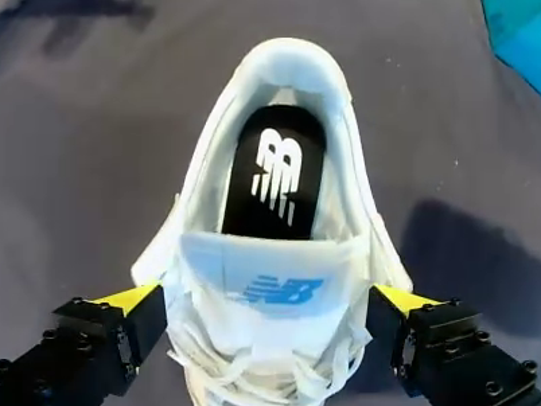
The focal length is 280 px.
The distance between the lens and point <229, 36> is 23.0 cm.
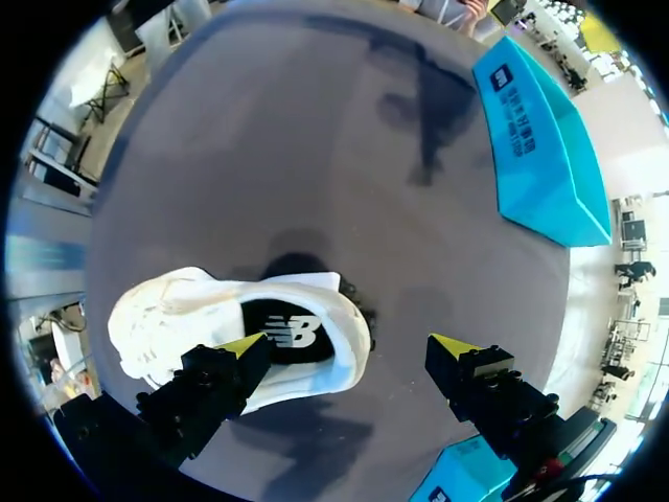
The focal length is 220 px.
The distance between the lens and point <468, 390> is 5.9 cm.
